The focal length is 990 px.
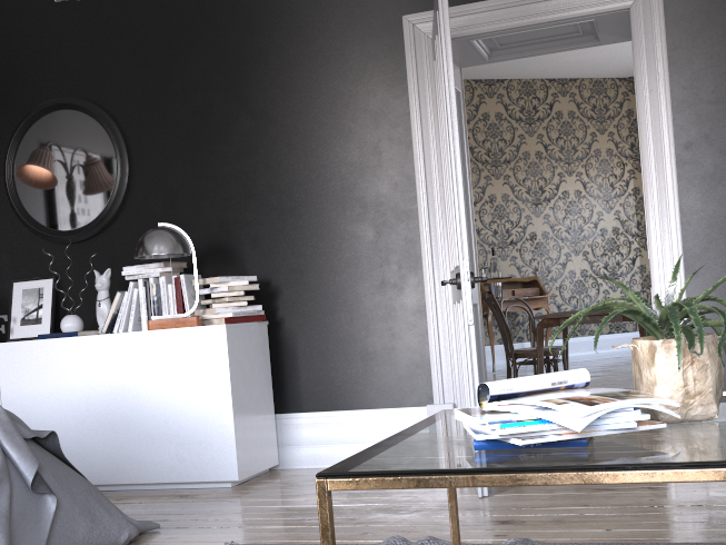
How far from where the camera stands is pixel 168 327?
17.6 ft

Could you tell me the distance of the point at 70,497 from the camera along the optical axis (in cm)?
379

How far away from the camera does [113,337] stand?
544 centimetres

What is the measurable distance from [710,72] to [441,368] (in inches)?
82.6

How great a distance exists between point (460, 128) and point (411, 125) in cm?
66

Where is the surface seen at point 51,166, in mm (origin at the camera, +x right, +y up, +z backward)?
(-1984, 674, -6313)

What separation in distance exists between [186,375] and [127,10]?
240 centimetres

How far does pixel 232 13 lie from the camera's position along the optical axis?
597cm

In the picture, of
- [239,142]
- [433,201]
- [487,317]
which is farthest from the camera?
[487,317]

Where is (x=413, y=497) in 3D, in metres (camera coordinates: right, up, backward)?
(0.23, -1.06, -4.57)

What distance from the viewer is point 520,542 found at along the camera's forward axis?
3.45m

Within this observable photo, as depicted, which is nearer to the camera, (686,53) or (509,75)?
(686,53)

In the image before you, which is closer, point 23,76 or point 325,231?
point 325,231

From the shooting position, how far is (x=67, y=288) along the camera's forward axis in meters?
6.31

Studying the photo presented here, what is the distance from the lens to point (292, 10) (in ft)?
19.2

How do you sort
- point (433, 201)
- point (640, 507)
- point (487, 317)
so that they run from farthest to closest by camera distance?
point (487, 317)
point (433, 201)
point (640, 507)

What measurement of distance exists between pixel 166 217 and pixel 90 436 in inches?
56.5

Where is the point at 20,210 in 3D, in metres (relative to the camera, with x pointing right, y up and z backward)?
(-2.20, 0.40, -6.36)

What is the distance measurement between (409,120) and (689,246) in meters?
1.67

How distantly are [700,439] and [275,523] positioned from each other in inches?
103

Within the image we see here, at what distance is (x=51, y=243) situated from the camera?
634 cm

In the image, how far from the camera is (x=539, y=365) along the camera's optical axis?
7.31 m

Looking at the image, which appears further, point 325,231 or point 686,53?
point 325,231
